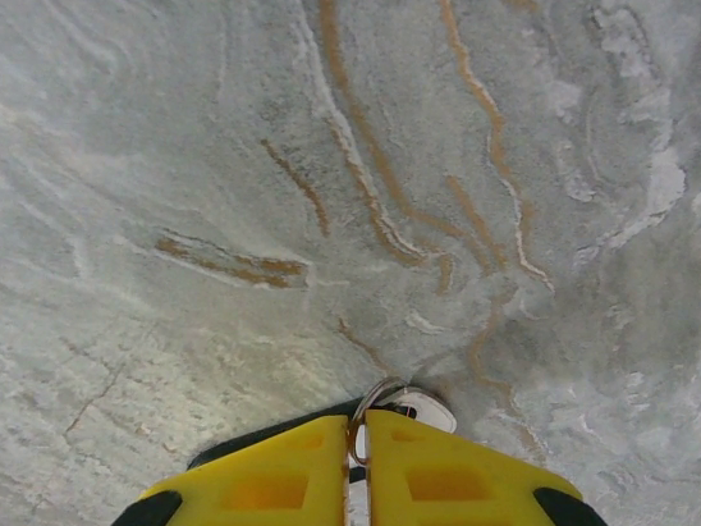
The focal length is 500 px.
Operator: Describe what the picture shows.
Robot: Yellow gripper fingers are closed at a metal ring with a silvery piece and a dark object by it, over a grey stone-like surface with brown and white streaks.
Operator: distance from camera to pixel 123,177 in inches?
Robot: 2.7 inches
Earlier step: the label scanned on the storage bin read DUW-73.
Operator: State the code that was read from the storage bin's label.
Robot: The storage bin's label read DUW-73.
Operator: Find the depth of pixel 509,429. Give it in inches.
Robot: 4.6 inches
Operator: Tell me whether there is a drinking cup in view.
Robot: No, there is no drinking cup in view.
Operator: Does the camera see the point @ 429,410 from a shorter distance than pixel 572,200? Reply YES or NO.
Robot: NO
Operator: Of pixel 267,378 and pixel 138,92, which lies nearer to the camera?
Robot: pixel 138,92
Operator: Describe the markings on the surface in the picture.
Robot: The grey surface has wavy rust-brown and whitish streaks running across it.
